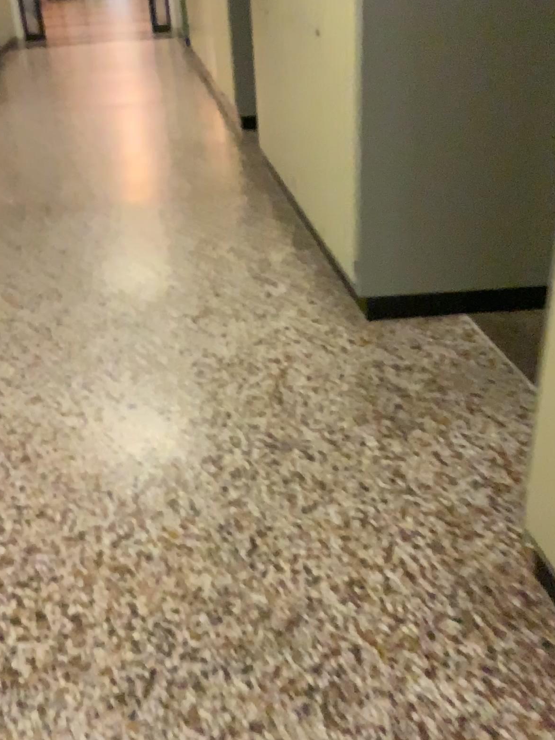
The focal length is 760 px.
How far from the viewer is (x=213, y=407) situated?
2.42 m

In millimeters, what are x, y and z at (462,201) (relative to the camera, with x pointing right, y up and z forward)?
(646, 588, 2650)

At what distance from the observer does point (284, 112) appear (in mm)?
3801

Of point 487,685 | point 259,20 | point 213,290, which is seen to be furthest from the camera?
point 259,20

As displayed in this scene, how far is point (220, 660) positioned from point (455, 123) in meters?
1.84

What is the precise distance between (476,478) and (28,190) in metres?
3.69

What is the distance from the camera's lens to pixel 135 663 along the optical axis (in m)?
1.57

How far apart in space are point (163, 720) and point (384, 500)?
30.7 inches

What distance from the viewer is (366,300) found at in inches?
112

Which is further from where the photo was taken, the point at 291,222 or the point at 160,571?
the point at 291,222

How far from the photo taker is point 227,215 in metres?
4.11

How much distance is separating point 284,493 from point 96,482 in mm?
528

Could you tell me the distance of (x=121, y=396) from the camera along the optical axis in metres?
2.51

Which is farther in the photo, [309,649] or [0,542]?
[0,542]

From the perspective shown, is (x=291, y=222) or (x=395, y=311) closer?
(x=395, y=311)

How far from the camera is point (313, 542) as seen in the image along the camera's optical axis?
1.84m

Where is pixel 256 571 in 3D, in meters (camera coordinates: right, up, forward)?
(-0.05, -0.47, 1.77)

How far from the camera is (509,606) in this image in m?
1.63

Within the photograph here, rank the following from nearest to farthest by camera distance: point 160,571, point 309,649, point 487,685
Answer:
1. point 487,685
2. point 309,649
3. point 160,571

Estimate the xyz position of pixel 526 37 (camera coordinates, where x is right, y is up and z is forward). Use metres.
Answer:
(0.79, 1.05, 2.40)

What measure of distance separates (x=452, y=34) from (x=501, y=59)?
0.61 feet

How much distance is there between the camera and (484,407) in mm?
2327

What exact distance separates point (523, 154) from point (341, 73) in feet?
2.22
